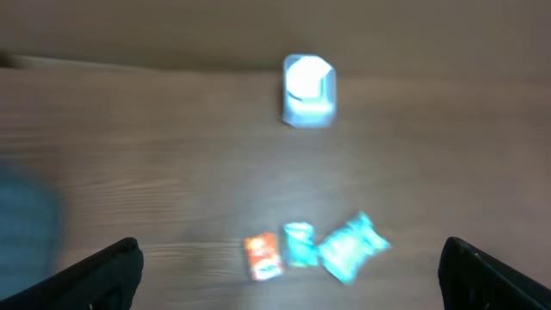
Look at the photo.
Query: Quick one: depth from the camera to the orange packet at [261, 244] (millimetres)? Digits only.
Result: 509
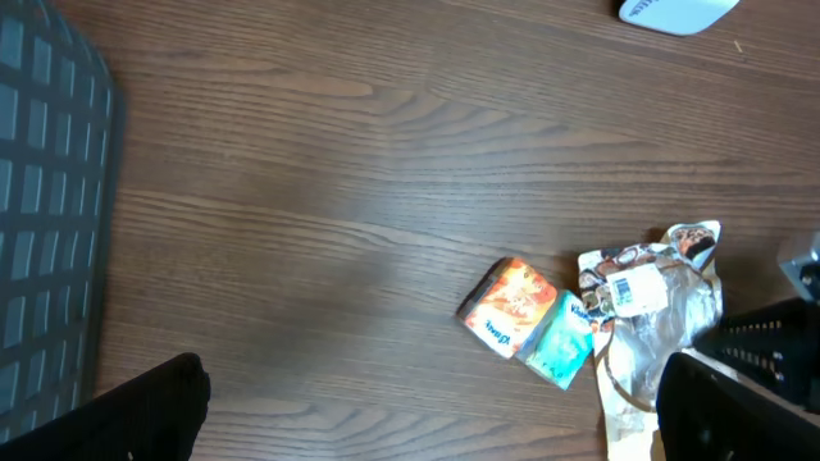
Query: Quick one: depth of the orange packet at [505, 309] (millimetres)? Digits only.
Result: 352
